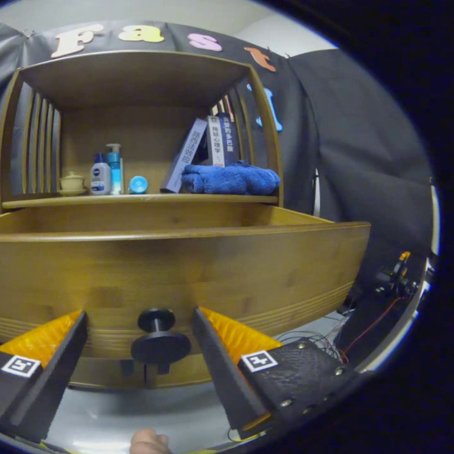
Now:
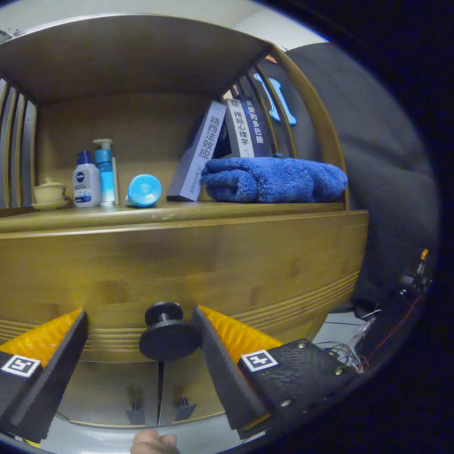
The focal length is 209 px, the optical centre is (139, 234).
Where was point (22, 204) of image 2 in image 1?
[51, 190]
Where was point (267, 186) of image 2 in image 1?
[208, 184]
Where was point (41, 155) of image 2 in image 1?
[64, 153]
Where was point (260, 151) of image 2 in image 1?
[229, 157]
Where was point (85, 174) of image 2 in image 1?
[100, 170]
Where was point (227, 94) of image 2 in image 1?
[215, 108]
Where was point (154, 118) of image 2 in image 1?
[154, 127]
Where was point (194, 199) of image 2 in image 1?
[176, 191]
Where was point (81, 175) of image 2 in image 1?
[97, 170]
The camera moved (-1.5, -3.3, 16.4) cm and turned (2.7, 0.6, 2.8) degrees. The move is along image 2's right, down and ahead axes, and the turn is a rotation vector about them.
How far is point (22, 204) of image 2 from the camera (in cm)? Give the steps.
Same point in image 1: (51, 190)
Lens distortion: too large to triangulate
Depth ≈ 40.8 cm
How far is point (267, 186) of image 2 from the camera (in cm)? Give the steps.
Same point in image 1: (208, 184)
Lens distortion: too large to triangulate
Depth ≈ 16.7 cm
